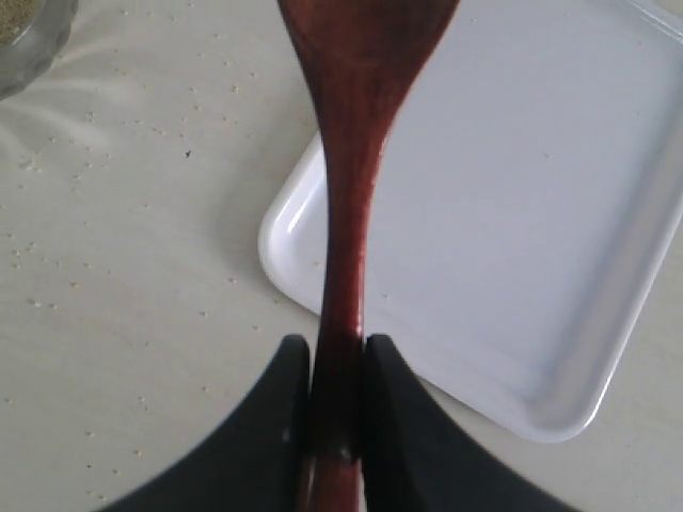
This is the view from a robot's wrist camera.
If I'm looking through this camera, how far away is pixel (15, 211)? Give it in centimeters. 27.1
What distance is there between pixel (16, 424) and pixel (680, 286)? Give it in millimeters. 357
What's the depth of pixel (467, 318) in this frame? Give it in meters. 0.285
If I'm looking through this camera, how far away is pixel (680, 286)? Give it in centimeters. 30.2
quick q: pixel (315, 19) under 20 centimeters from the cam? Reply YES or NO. YES
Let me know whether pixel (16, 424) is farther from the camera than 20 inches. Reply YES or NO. NO
